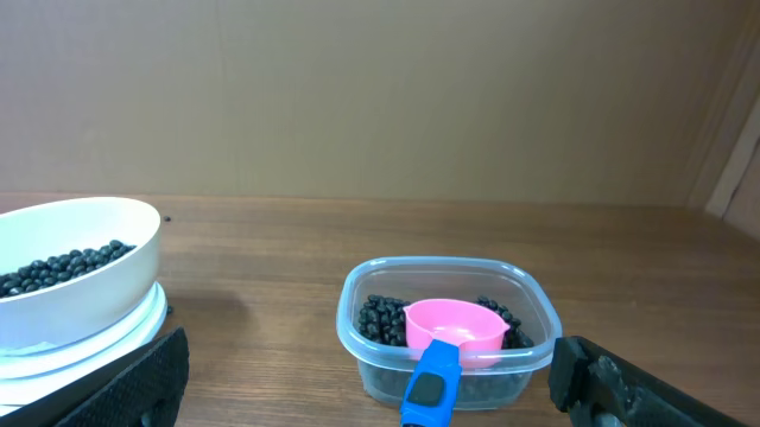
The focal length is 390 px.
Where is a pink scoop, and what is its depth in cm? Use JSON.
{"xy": [453, 320], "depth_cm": 30.2}
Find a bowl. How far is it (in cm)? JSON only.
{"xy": [51, 316], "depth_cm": 25.8}
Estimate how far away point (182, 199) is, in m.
0.628
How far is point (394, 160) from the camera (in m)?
0.614
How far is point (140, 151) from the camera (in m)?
0.618
